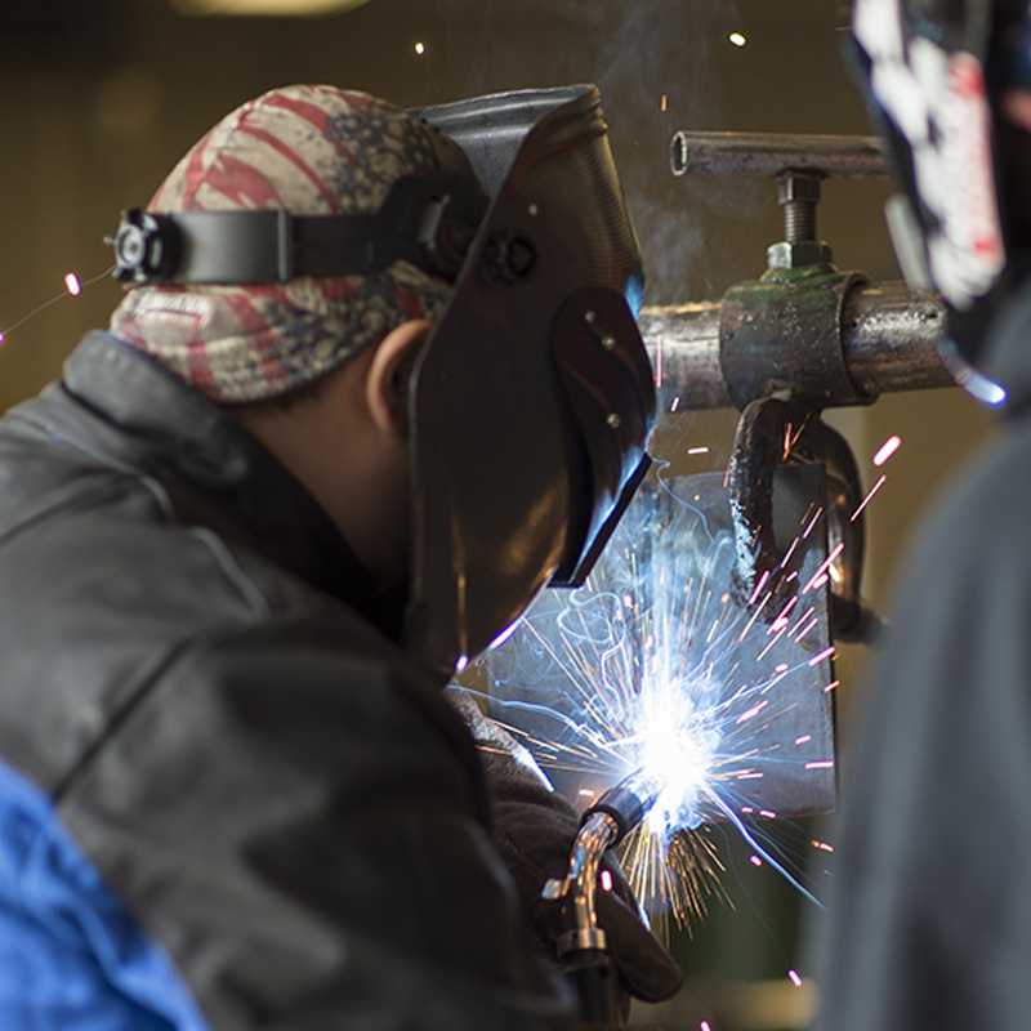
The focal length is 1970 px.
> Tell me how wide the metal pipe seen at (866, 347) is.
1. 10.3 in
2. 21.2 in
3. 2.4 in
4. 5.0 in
3
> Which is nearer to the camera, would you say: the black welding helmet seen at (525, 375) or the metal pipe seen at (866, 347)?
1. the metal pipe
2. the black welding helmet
2
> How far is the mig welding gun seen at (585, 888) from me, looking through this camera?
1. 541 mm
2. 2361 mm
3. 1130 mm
3
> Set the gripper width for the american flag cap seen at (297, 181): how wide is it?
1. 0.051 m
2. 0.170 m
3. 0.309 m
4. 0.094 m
2
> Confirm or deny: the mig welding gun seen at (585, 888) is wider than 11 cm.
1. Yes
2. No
2
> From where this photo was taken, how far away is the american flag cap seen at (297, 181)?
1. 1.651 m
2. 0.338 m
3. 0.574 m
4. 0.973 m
4
